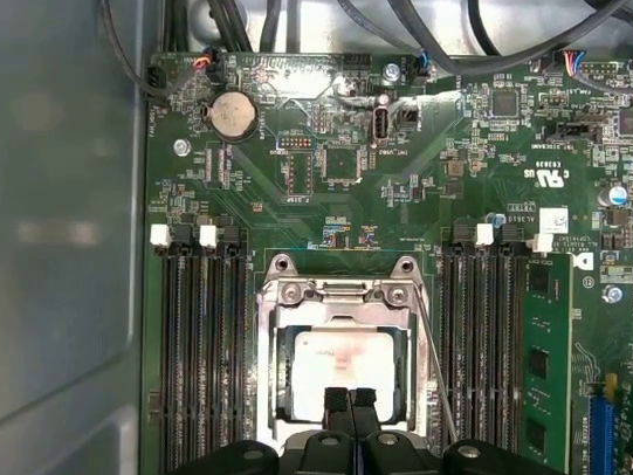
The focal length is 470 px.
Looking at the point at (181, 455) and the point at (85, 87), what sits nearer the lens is the point at (85, 87).
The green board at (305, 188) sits 8.2 inches from the camera.
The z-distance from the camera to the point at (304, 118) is 8.3 inches.
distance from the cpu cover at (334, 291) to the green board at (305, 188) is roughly 1.9 inches
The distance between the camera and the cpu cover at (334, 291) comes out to 8.0 inches.
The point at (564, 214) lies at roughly 8.1 inches from the camera.
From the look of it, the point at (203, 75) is 8.3 inches from the camera.
